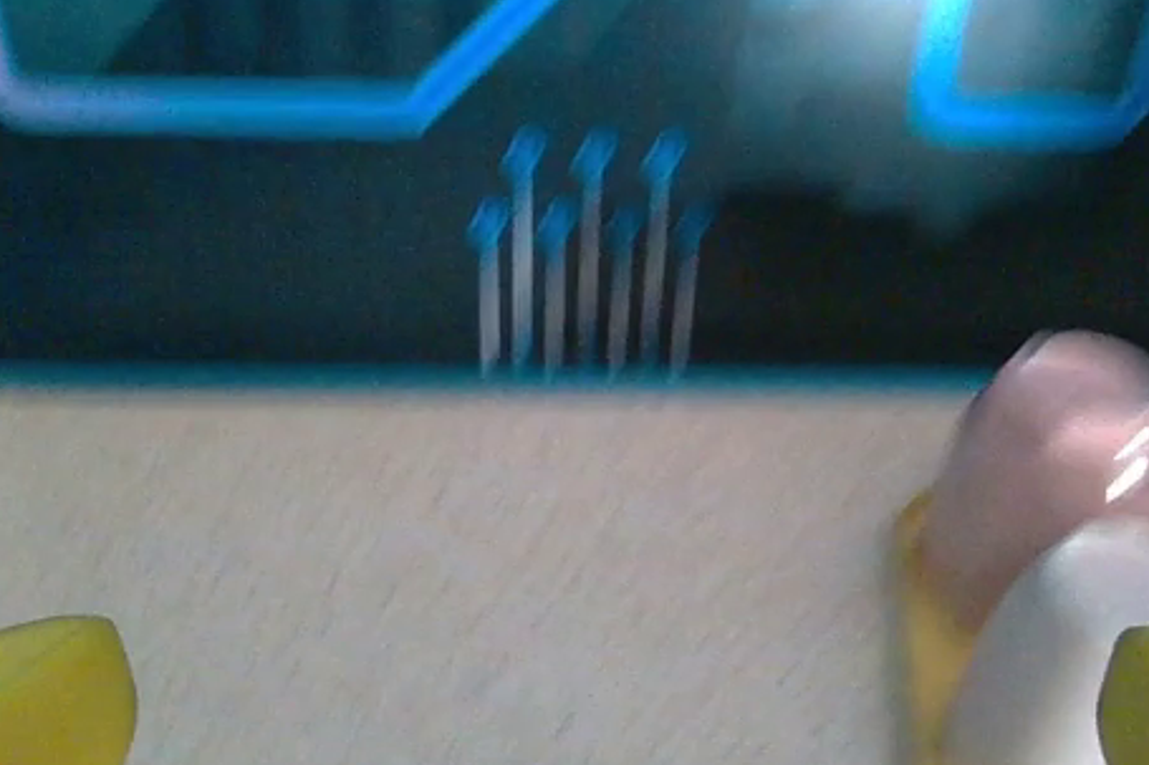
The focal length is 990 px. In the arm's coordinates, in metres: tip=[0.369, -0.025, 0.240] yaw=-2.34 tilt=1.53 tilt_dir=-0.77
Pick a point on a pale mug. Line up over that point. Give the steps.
Pale mug: pixel (1079, 698)
Spot straight below the gripper: below the image
Offset right in the image ≈ 0.151 m
Offset up in the image ≈ 0.140 m
Image right, in the arm's axes = (cos(yaw), sin(yaw)) = (cos(-2.34), sin(-2.34)) = (-0.696, -0.718)
Image up, in the arm's axes = (-sin(yaw), cos(yaw)) = (0.718, -0.696)
Move = offset right × image right + offset up × image up = 0.151 × (-0.696, -0.718) + 0.140 × (0.718, -0.696) = (-0.005, -0.206) m
Goal = tip + move = (0.369, -0.025) + (-0.005, -0.206) = (0.364, -0.231) m
Distance to move = √((-0.005)² + (-0.206)²) = 0.206 m
Lined up before the move (within 0.02 m)? 0.206 ≥ 0.02, so no
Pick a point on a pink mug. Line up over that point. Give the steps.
Pink mug: pixel (1054, 445)
Spot straight below the gripper: below the image
Offset right in the image ≈ 0.165 m
Offset up in the image ≈ 0.221 m
Image right, in the arm's axes = (cos(yaw), sin(yaw)) = (cos(-2.34), sin(-2.34)) = (-0.696, -0.718)
Image up, in the arm's axes = (-sin(yaw), cos(yaw)) = (0.718, -0.696)
Move = offset right × image right + offset up × image up = 0.165 × (-0.696, -0.718) + 0.221 × (0.718, -0.696) = (0.044, -0.272) m
Goal = tip + move = (0.369, -0.025) + (0.044, -0.272) = (0.413, -0.297) m
Distance to move = √(0.044² + (-0.272)²) = 0.276 m
Lined up before the move (within 0.02 m)? 0.276 ≥ 0.02, so no
